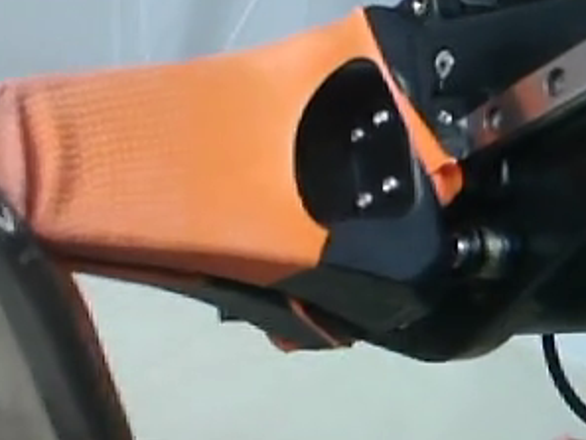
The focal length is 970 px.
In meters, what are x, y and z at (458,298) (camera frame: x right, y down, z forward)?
(0.033, 0.016, 0.189)

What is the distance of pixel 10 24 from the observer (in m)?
0.879

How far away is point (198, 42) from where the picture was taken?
1.074 meters

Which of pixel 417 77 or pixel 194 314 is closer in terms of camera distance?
pixel 417 77

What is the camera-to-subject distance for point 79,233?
0.173 meters

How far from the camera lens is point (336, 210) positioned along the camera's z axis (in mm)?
184

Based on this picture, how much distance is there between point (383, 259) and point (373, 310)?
17 mm

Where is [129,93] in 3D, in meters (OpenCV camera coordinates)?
(-0.030, -0.023, 0.181)

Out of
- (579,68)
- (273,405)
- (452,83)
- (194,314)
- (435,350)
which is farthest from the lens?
(194,314)

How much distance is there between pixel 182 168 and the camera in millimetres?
179

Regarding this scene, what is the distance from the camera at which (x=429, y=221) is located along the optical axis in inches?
6.92

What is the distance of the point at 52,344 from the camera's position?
16.9 centimetres

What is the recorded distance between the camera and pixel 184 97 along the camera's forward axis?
183 millimetres

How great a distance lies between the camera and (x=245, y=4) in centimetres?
111.0

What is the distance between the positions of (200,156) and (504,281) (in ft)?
0.207

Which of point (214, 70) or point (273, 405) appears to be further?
point (273, 405)

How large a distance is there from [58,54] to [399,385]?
44.4 cm

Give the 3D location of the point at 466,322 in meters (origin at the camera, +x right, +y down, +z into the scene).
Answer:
(0.035, 0.021, 0.194)

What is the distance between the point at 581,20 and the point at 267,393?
0.613m

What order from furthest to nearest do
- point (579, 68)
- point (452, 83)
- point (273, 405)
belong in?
point (273, 405) → point (452, 83) → point (579, 68)

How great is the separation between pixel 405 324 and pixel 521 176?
0.039 m

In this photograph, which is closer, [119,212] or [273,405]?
[119,212]

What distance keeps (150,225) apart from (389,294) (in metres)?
0.046
